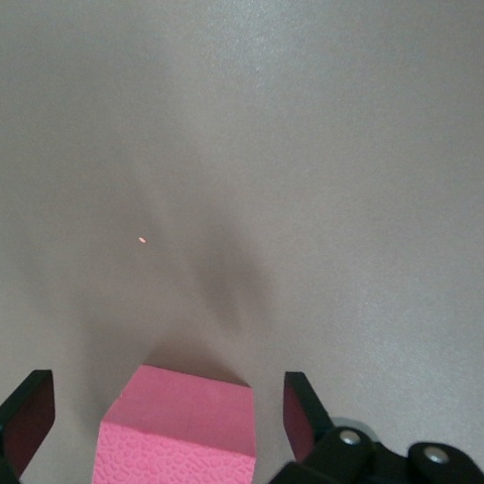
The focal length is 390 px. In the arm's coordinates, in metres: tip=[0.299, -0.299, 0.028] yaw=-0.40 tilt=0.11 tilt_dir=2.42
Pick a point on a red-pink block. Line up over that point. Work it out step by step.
Red-pink block: at (175, 428)
Where the gripper would land: (178, 371)
Offset right in the image ≈ 0.005 m
Offset up in the image ≈ -0.007 m
Image right, in the arm's axes = (cos(yaw), sin(yaw)) = (cos(-0.40), sin(-0.40)) = (0.921, -0.389)
Image up, in the arm's axes = (-sin(yaw), cos(yaw)) = (0.389, 0.921)
Move = offset right × image right + offset up × image up = 0.005 × (0.921, -0.389) + (-0.007) × (0.389, 0.921) = (0.002, -0.008) m
New position = tip + move = (0.299, -0.299) + (0.002, -0.008) = (0.301, -0.307) m
Length of the move = √(0.002² + (-0.008)²) = 0.008 m
Lined up already (within 0.02 m)? 0.008 < 0.02, so yes
